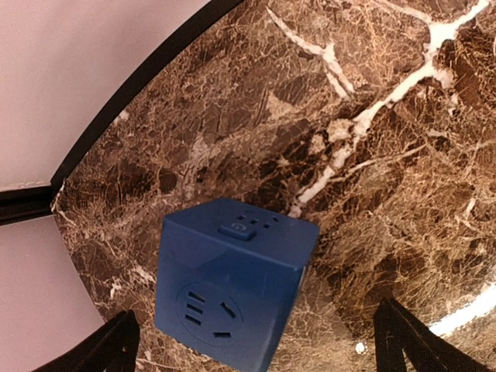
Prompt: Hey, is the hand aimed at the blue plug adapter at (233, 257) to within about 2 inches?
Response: yes

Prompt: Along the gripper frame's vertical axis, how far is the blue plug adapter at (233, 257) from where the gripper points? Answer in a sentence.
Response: The up/down move of the end effector in its own frame that lines it up with the blue plug adapter at (233, 257) is 1.1 inches up.

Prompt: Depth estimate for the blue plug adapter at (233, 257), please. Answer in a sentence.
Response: The z-distance from the camera to the blue plug adapter at (233, 257) is 3.6 inches.

